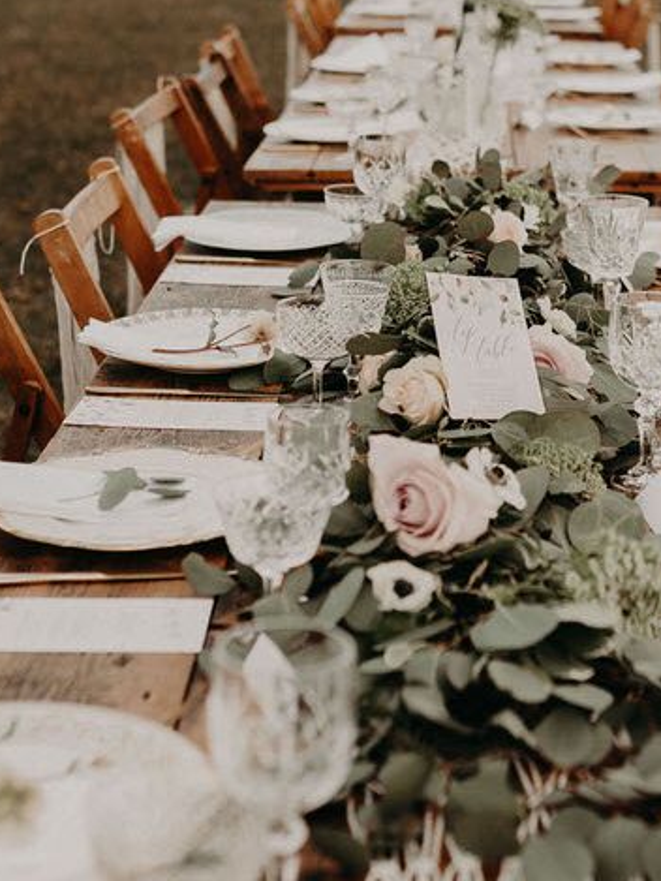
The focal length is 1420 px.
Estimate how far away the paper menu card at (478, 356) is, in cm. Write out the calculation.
Edge pixels: (473, 275), (498, 420)
True span ≈ 16.9 cm
Span in pixels = √((498 − 473)² + (420 − 275)²) = 147 px
Distance from the camera = focal length × true span ÷ span in pixels = 1420 × 16.9 ÷ 147 = 163.3 cm
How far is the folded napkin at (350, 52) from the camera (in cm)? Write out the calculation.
Edge pixels: (313, 60), (390, 52)
True span ≈ 27.1 cm
Span in pixels = √((390 − 313)² + (60 − 52)²) = 77 px
Distance from the camera = focal length × true span ÷ span in pixels = 1420 × 27.1 ÷ 77 = 499.8 cm
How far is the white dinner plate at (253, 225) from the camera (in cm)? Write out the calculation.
Edge pixels: (156, 227), (352, 230)
True span ≈ 37.4 cm
Span in pixels = √((352 − 156)² + (230 − 227)²) = 196 px
Distance from the camera = focal length × true span ÷ span in pixels = 1420 × 37.4 ÷ 196 = 271.0 cm
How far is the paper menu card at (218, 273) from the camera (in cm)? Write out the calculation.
Edge pixels: (163, 272), (289, 277)
True span ≈ 22.3 cm
Span in pixels = √((289 − 163)² + (277 − 272)²) = 126 px
Distance from the camera = focal length × true span ÷ span in pixels = 1420 × 22.3 ÷ 126 = 251.3 cm
